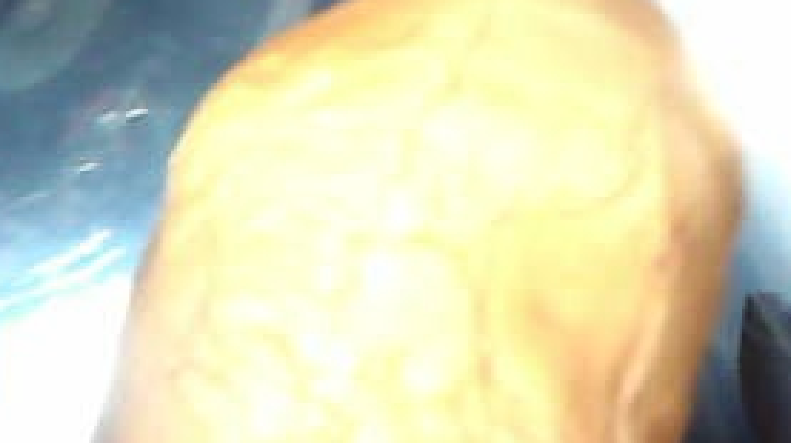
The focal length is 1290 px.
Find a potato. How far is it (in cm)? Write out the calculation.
Location: (404, 352)
Edge pixels: (133, 298), (686, 417)
Span in the image = √((686 − 133)² + (417 − 298)²) = 566 px
Actual span ≈ 4.2 cm
Depth = focal length × actual span ÷ span in the image = 1290 × 4.2 ÷ 566 = 9.6 cm
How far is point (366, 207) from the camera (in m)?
0.092
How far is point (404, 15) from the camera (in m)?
0.099
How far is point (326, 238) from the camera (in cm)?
9.1
